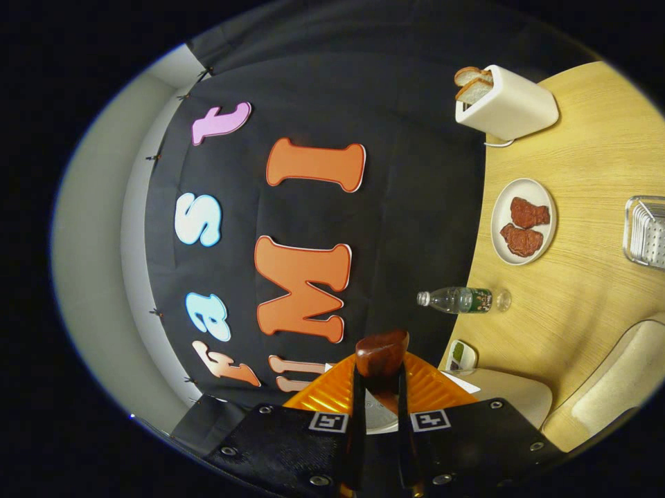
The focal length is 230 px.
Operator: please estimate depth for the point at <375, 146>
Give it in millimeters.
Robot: Roughly 597 mm from the viewpoint.
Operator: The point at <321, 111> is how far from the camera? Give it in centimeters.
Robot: Roughly 58.9 cm from the viewpoint.
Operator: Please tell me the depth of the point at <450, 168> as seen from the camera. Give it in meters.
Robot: The camera is 0.579 m from the point at <450, 168>.
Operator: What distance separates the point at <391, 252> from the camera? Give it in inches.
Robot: It's roughly 25.6 in from the lens.
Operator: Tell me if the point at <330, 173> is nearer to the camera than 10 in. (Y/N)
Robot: N
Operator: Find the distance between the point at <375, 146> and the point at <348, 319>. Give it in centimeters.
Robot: Somewhere around 62.4 cm.
